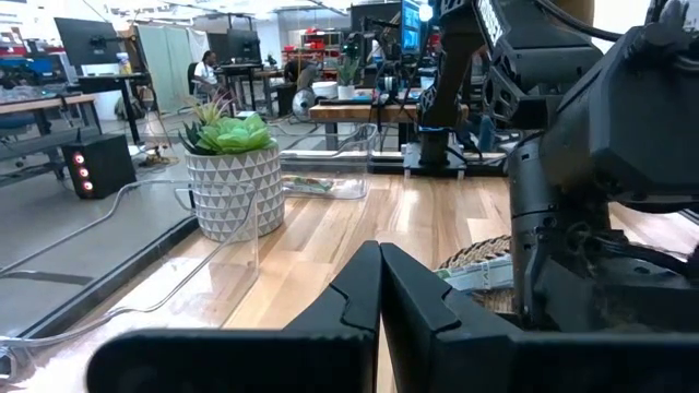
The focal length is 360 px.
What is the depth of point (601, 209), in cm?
20.4
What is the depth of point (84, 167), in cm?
315.2
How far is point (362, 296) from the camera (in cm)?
7.0
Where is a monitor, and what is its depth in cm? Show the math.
Pixel: (89, 36)
Endpoints: (63, 42), (117, 38)
Span in pixels = √((117 - 63)² + (42 - 38)²) = 54 px
Actual span ≈ 59.5 cm
Distance = focal length × actual span / span in pixels = 360 × 59.5 / 54 = 396.7 cm
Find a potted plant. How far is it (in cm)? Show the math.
Pixel: (232, 147)
Endpoints: (191, 178), (278, 159)
Span in pixels = √((278 - 191)² + (178 - 159)²) = 89 px
Actual span ≈ 12.1 cm
Distance = focal length × actual span / span in pixels = 360 × 12.1 / 89 = 48.9 cm
